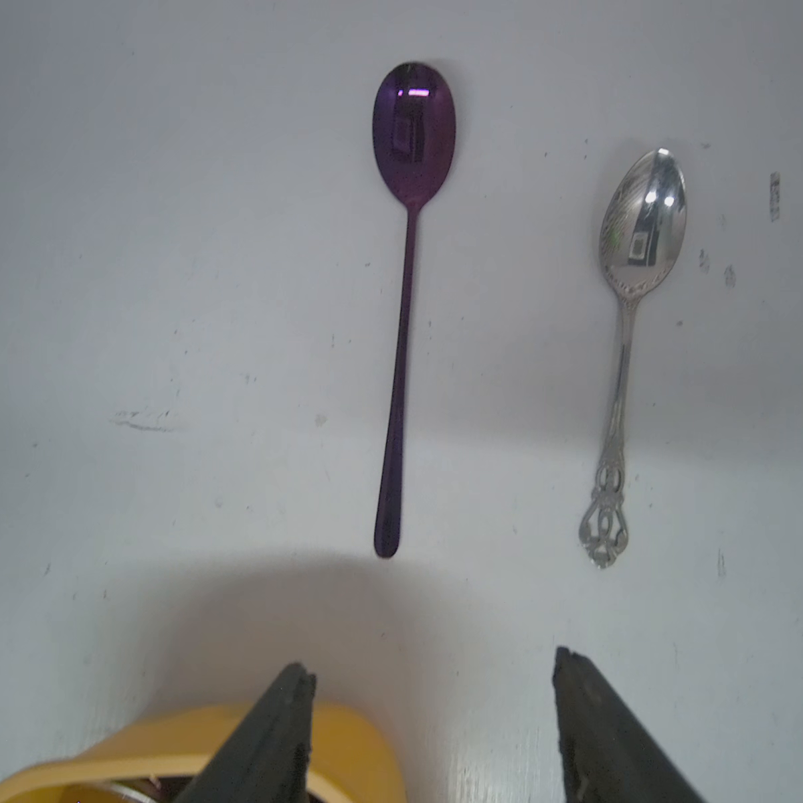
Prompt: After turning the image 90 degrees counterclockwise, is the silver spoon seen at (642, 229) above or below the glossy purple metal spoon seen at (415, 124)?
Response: above

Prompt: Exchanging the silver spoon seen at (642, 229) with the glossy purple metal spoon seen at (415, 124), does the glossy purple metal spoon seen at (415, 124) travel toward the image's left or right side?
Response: right

